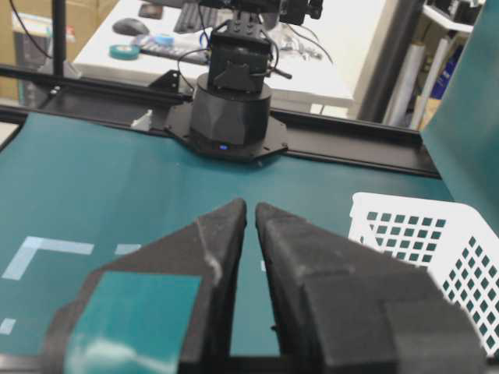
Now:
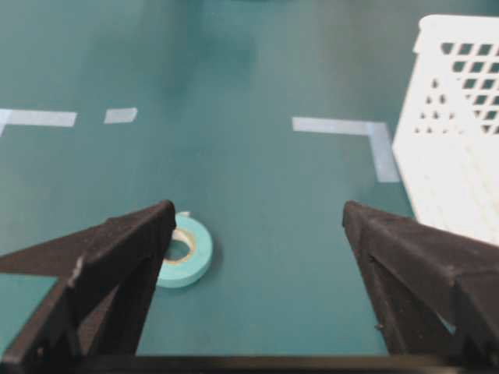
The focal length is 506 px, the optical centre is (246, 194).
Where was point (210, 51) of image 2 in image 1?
[200, 208]
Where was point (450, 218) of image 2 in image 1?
hidden
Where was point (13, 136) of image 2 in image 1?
[44, 258]
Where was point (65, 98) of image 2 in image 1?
[86, 233]
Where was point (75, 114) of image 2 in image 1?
[92, 245]
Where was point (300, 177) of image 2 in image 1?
[265, 305]
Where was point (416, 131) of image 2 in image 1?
hidden
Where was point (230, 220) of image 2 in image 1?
hidden
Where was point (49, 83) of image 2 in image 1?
[74, 221]
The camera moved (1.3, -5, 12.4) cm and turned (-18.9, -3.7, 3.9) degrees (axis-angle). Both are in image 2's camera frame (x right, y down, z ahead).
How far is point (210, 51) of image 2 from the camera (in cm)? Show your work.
In image 1: (200, 208)
Lens distortion: small
Without the rotation = (200, 208) rotated by (18.9, 3.7, -3.9) degrees = (227, 39)
Parallax in x = 227 - 210 = 17 px
Pixels from centre = 227 - 246 = -19 px
Depth = (focal length × move right - pixels from centre × move ahead) / parallax = (506 × 1.3 - (-19) × 12.4) / 17 = (657.8 - (-235.6)) / 17 = 893.4 / 17 = 52.6 cm
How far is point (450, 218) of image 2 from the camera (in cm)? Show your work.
In image 1: hidden, so can't triangulate
Depth by eye ≈ 39.9 cm
